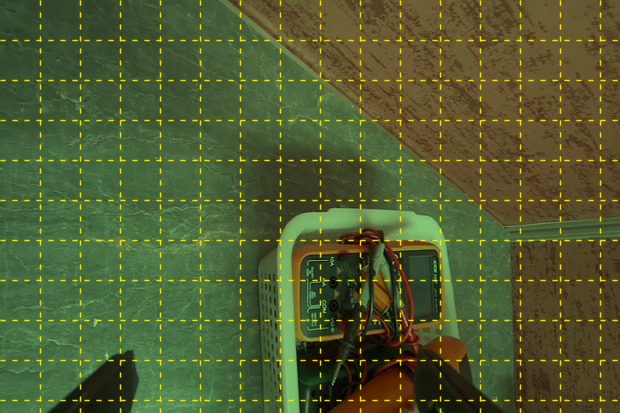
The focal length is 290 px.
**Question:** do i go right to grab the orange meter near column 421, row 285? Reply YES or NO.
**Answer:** YES

